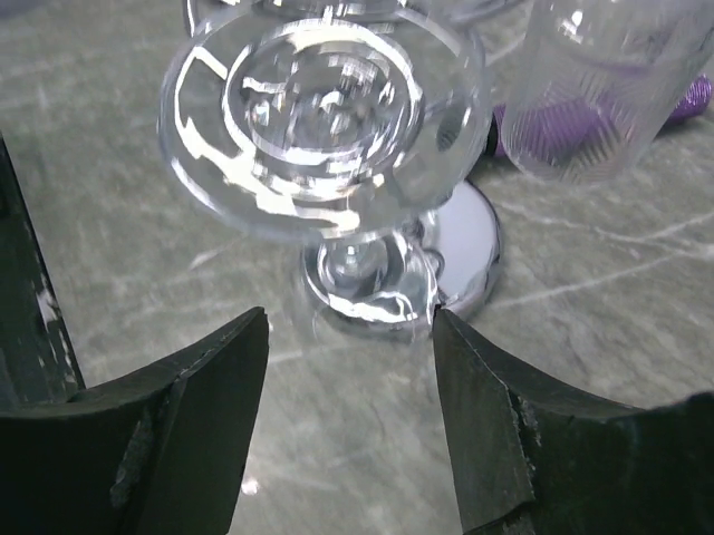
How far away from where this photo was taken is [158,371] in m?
0.091

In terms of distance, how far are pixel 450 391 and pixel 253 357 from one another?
58mm

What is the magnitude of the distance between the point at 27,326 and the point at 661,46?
43.6 cm

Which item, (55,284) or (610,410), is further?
(55,284)

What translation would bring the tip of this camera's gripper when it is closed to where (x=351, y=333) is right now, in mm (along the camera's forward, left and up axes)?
(167, 4, -31)

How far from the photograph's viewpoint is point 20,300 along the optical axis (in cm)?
35.6

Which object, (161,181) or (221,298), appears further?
(161,181)

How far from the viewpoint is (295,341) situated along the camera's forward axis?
0.318m

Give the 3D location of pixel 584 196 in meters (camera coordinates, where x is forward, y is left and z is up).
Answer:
(0.353, -0.177, 0.055)

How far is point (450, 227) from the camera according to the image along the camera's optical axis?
0.330 m

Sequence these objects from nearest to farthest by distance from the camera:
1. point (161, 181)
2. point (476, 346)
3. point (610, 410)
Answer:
point (610, 410) → point (476, 346) → point (161, 181)

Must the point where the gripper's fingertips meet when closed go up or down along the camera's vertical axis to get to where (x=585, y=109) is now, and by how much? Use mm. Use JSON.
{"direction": "up", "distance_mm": 80}

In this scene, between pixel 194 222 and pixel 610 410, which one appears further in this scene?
pixel 194 222

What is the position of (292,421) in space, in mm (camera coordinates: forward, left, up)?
(290, 48, -104)

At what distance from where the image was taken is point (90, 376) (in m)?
0.320

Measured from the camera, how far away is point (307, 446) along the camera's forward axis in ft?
0.926

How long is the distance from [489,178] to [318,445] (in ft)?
0.815

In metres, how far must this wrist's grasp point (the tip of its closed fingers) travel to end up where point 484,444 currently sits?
0.072

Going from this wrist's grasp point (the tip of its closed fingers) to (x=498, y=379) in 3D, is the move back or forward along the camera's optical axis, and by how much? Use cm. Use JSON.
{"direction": "back", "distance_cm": 6.3}

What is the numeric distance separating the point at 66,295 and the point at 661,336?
17.69 inches

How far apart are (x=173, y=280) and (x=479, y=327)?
0.790 ft

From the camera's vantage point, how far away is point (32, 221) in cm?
39.8

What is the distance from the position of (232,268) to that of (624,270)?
0.977 ft

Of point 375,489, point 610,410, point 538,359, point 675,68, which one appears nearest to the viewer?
point 610,410

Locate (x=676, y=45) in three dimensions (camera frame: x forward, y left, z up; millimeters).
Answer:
(151, -108, 77)

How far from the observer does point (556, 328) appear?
303mm

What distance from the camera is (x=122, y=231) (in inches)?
15.03
